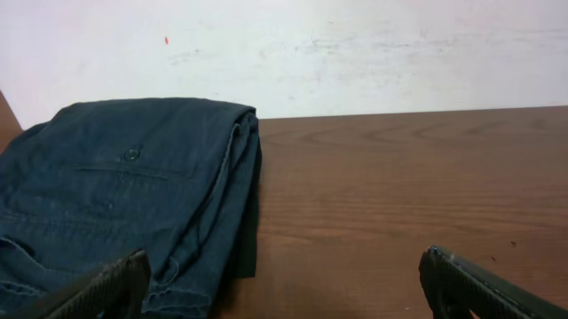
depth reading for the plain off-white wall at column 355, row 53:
558 millimeters
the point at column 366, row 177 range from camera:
418 millimeters
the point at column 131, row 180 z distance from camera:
264 millimeters
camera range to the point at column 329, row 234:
326 millimeters
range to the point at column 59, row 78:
564 millimeters
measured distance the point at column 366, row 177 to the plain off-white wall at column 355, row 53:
272 millimeters
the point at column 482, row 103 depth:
620 millimeters
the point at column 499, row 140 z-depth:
502 millimeters
